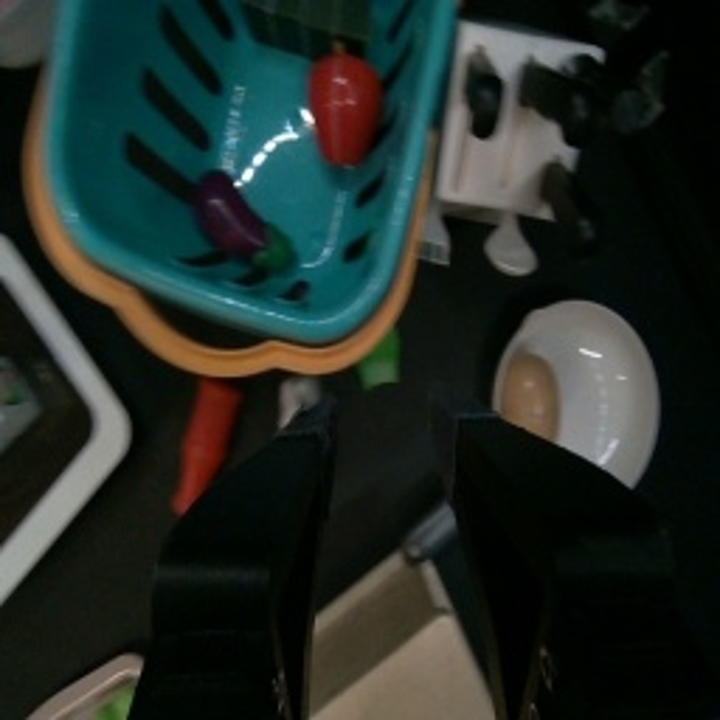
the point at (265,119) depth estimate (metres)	0.327
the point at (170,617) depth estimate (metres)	0.069
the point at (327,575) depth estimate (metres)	0.337
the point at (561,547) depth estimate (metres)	0.071
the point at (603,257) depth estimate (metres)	0.364
